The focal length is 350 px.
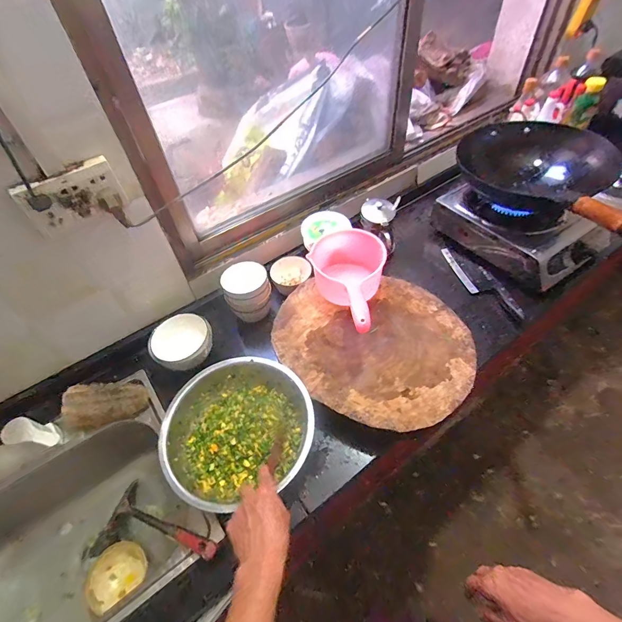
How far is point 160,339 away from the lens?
75.3 cm

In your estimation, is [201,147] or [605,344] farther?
[605,344]

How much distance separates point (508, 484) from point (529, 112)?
123.6cm

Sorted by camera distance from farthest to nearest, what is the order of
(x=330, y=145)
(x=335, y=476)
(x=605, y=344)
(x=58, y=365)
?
(x=605, y=344)
(x=330, y=145)
(x=58, y=365)
(x=335, y=476)

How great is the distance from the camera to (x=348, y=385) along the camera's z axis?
668 mm

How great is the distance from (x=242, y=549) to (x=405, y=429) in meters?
0.317

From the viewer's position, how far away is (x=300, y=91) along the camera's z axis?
1.083m

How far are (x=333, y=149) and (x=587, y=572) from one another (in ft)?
5.060

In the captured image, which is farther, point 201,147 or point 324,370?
point 201,147

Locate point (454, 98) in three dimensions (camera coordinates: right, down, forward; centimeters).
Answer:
(50.1, -74.2, 121.0)

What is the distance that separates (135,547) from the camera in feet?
2.377

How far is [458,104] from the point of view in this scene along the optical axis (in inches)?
47.64

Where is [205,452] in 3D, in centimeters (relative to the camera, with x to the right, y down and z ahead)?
(-20.1, 26.9, 65.8)

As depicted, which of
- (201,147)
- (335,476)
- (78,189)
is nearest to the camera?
(78,189)

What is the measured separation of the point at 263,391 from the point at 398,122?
81.0 centimetres

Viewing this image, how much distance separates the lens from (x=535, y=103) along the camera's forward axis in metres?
1.046

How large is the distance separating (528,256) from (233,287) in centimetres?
69.2

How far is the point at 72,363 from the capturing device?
76.0 centimetres

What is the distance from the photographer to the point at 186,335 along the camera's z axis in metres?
0.786

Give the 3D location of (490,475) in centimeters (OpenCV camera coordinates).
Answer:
(65.1, 59.5, 125.2)

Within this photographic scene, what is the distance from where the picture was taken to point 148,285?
79.6 cm

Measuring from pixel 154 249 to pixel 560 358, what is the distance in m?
1.599

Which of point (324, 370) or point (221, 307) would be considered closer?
point (324, 370)
